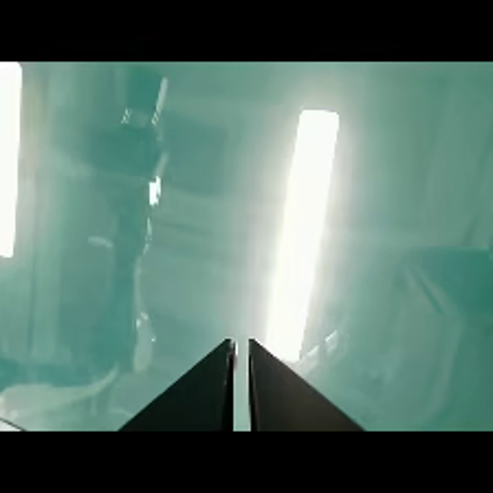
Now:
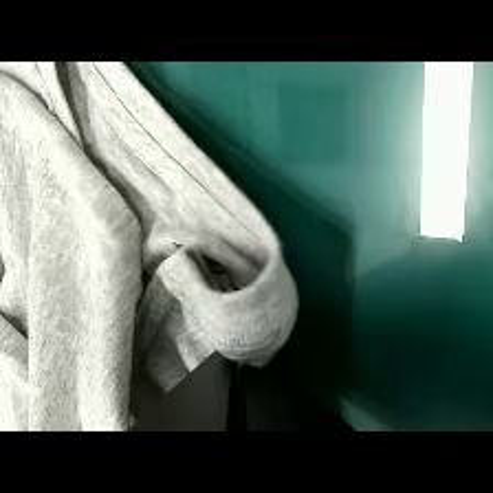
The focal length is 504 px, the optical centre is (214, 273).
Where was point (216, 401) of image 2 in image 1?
on the gripper
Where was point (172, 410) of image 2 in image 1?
on the gripper
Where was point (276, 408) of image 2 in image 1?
on the gripper
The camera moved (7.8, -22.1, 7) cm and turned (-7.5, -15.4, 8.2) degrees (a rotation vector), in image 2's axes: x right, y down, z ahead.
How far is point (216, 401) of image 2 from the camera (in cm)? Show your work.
In image 1: it moves with the camera, so can't triangulate
Estimated depth ~ 11.8 cm
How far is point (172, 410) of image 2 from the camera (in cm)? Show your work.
In image 1: it moves with the camera, so can't triangulate
Estimated depth ~ 11.3 cm
